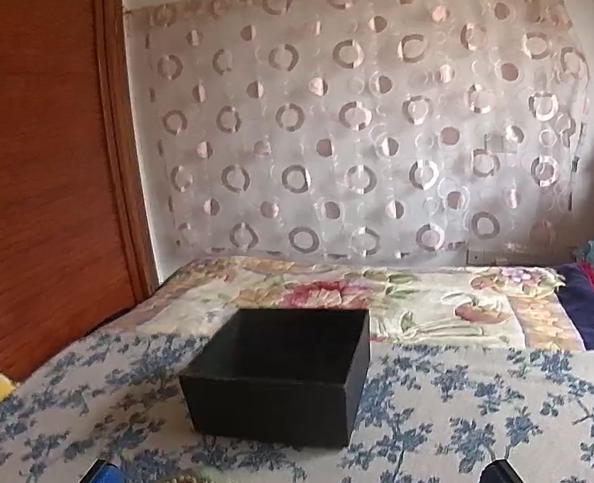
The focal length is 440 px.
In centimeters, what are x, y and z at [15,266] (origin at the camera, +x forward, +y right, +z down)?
(95.3, -71.5, 2.4)

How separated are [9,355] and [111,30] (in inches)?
43.84

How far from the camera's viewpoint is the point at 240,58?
2.14 metres

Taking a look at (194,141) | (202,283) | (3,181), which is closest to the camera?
(3,181)

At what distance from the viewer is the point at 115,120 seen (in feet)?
4.53

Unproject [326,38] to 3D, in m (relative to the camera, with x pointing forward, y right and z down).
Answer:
(2.029, 0.138, -1.034)

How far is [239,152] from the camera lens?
2270 millimetres

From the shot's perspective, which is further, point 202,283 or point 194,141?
point 194,141

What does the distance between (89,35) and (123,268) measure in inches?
32.60

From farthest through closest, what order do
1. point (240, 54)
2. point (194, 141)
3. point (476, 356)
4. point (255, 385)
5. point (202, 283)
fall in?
point (194, 141) > point (240, 54) > point (202, 283) > point (476, 356) > point (255, 385)

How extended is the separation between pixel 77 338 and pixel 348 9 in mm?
1877

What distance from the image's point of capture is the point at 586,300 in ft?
3.63

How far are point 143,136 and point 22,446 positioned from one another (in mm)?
2284

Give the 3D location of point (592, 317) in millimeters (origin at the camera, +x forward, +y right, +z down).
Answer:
(1014, 827, 164)

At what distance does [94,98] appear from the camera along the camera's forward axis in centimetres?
128.3

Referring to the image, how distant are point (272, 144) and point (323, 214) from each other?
449 millimetres

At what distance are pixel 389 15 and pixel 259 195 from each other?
3.813ft

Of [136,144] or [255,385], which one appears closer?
[255,385]

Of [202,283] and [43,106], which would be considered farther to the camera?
[202,283]

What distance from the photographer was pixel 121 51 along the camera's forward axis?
2.12 metres

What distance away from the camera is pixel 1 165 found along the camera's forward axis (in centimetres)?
91.7

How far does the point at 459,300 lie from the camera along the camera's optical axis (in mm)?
1213

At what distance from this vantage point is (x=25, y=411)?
369 millimetres
